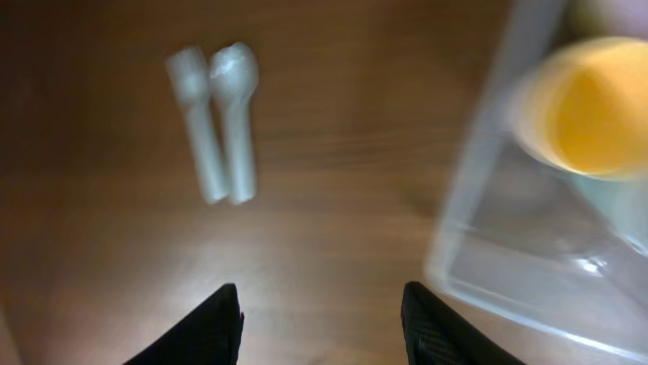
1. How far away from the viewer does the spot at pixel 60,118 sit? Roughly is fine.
Estimated at 41 centimeters.
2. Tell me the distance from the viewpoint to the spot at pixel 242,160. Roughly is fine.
Its depth is about 36 centimeters.
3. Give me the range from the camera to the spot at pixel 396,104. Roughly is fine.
31 centimeters or so.
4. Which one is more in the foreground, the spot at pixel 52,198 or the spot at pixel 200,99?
The spot at pixel 200,99 is nearer the lens.
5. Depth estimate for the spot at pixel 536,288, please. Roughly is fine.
About 32 centimeters from the camera.
